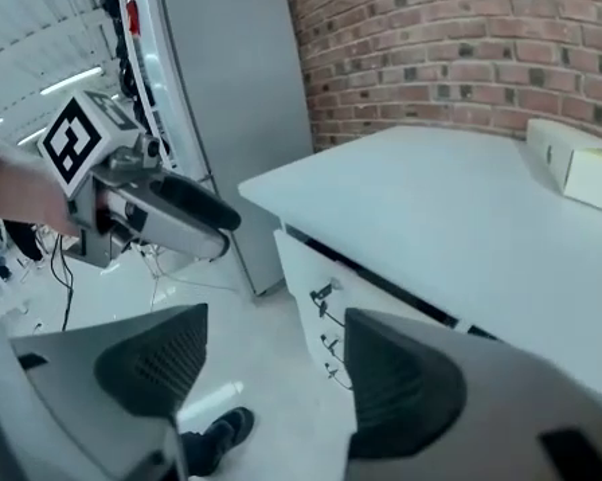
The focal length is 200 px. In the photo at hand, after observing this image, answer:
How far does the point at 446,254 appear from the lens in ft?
0.48

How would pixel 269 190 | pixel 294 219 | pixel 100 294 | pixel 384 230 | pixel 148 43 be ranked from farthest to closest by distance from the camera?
pixel 100 294, pixel 148 43, pixel 269 190, pixel 294 219, pixel 384 230

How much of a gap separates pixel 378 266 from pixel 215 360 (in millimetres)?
938

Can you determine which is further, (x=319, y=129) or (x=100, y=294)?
(x=100, y=294)

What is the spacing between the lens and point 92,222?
0.12 metres

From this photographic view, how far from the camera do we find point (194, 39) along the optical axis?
0.39 m

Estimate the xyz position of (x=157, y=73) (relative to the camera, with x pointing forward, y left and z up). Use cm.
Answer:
(42.6, 46.6, 54.1)

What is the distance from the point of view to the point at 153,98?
2.196ft

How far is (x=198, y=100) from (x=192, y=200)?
0.52m

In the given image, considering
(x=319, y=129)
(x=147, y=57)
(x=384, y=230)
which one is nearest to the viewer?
(x=384, y=230)

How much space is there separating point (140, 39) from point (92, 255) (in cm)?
96.9

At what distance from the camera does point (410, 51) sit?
422 mm

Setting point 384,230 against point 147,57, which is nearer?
point 384,230

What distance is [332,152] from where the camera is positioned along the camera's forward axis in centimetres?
41.4

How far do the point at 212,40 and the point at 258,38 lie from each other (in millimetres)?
185

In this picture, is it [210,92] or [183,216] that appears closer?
[183,216]

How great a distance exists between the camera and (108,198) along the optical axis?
120 millimetres

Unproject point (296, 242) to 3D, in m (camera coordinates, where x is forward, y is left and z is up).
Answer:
(0.347, 0.008, -0.004)

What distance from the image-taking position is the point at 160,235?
5.48 inches

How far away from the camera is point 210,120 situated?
548 millimetres

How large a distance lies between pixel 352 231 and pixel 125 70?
1492 millimetres

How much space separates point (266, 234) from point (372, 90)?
28.74 inches

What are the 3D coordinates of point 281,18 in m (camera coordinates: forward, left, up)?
(0.512, 0.049, 0.869)
